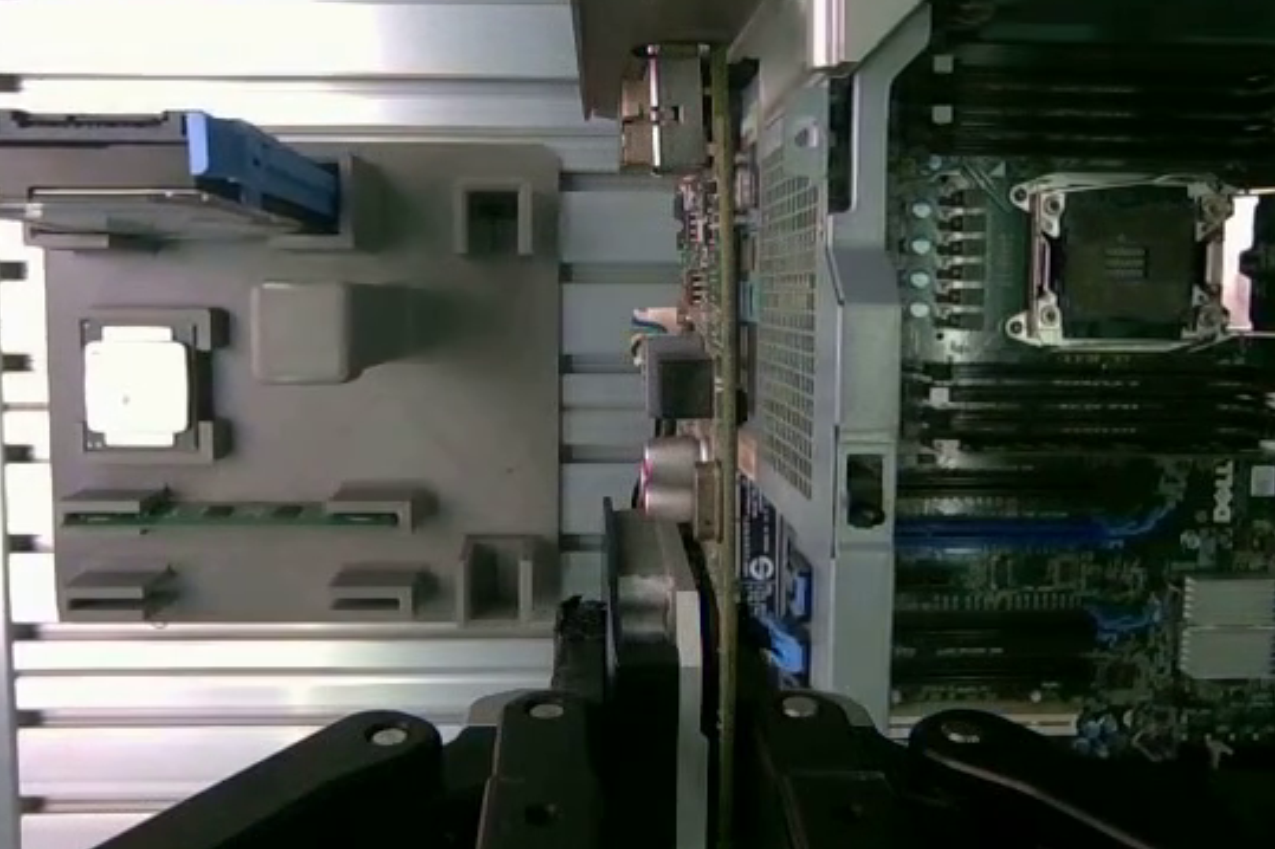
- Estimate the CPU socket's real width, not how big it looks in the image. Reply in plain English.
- The width across the CPU socket works out to 8.1 cm.
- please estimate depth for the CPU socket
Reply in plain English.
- In this image, the depth of the CPU socket is roughly 39.2 cm.
